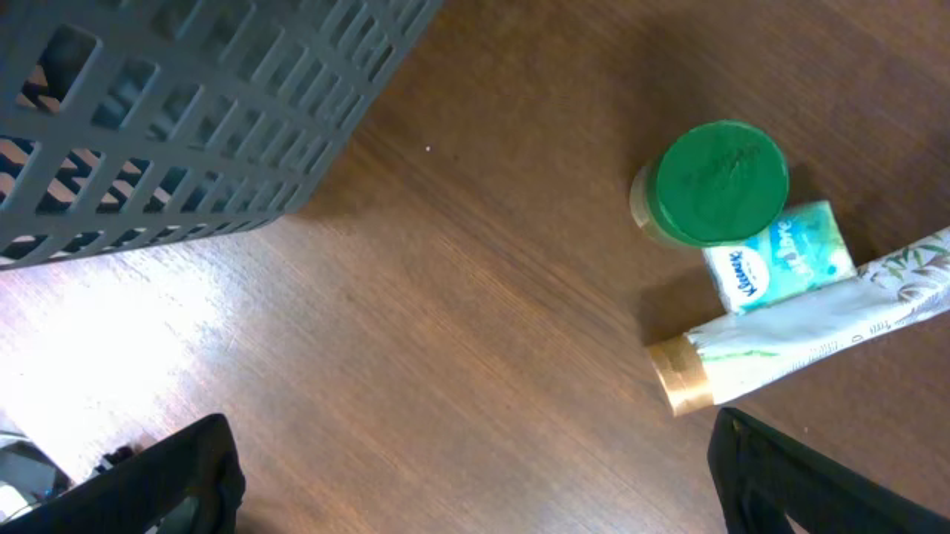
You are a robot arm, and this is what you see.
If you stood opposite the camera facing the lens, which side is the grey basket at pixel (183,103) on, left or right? Right
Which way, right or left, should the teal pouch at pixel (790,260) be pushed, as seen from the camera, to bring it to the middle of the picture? Left
